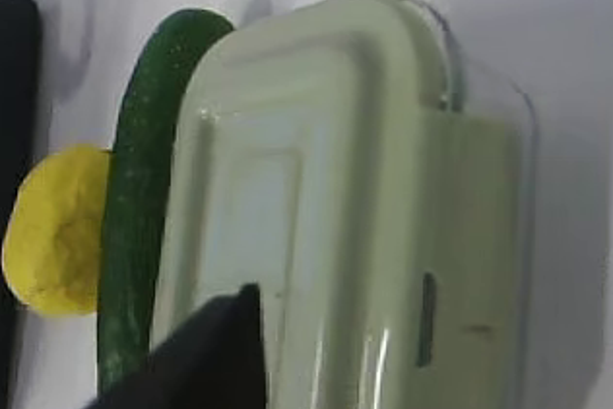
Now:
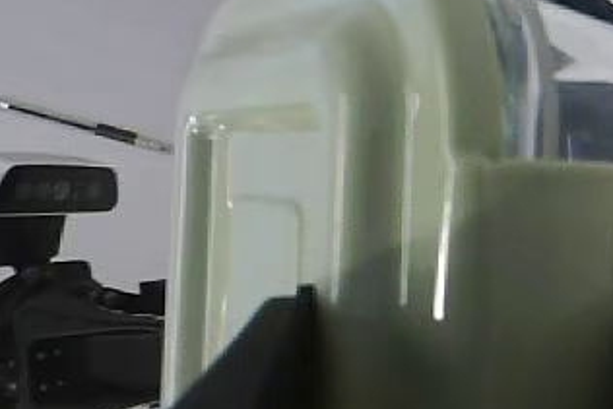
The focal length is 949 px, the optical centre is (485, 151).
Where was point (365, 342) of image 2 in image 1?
moved
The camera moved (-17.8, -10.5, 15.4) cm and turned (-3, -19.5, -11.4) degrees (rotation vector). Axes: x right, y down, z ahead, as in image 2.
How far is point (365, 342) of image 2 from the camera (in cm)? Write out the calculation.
In image 1: it moved, so can't triangulate
Estimated depth ≈ 11.0 cm
